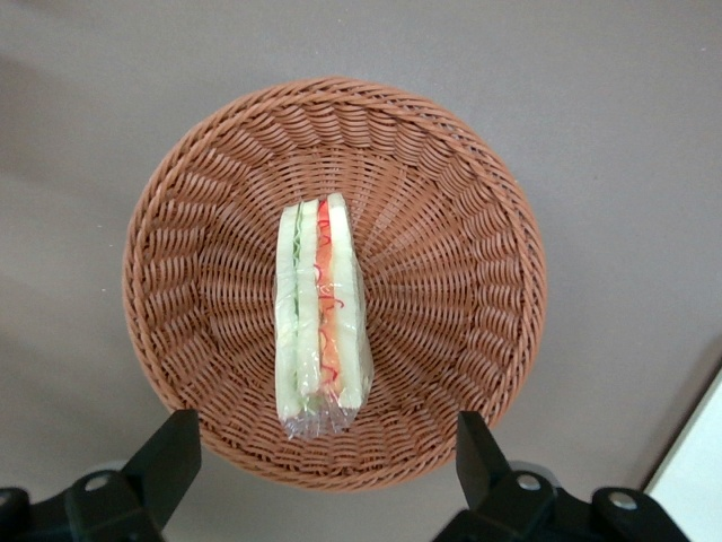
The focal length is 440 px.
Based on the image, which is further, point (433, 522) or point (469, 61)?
point (433, 522)

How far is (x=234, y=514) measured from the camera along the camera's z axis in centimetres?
40.2

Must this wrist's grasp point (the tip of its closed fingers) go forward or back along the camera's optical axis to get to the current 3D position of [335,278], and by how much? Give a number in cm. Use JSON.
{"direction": "forward", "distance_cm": 10.3}

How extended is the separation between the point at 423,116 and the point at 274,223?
131 mm

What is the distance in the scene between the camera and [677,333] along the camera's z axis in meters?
0.35

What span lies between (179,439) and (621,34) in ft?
1.23

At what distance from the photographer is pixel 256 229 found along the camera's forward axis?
33.0cm

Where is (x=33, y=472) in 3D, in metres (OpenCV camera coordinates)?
(-0.302, 0.178, 0.398)

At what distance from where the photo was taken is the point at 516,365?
298 millimetres

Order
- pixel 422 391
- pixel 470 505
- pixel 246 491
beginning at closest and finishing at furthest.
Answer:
1. pixel 470 505
2. pixel 422 391
3. pixel 246 491

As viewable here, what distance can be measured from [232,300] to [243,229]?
5.7cm

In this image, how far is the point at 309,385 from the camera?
0.771 feet

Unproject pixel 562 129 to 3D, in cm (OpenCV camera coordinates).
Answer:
(14.8, -11.0, 32.5)

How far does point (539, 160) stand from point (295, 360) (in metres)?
0.23

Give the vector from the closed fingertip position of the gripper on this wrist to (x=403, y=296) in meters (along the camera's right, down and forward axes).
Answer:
(0.042, -0.037, 0.175)

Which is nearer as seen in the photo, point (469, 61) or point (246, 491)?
point (469, 61)

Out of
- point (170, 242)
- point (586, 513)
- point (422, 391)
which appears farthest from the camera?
point (422, 391)

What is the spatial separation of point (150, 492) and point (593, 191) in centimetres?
34.3

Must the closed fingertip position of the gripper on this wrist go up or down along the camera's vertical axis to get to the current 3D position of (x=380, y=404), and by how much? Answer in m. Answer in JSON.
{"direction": "down", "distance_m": 0.053}

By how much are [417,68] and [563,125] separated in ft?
0.38

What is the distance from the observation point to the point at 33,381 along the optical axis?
1.245 feet

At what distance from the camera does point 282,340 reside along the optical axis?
0.25 metres

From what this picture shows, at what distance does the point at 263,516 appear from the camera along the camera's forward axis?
401 mm

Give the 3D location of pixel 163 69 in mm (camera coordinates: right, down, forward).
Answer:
(-150, -155, 325)

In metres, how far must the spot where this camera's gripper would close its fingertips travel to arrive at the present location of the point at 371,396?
0.20

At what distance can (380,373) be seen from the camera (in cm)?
35.2
